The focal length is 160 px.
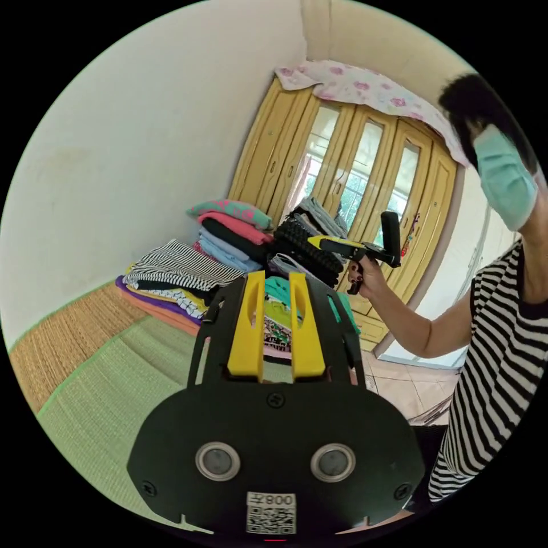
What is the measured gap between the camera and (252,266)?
3.371 ft
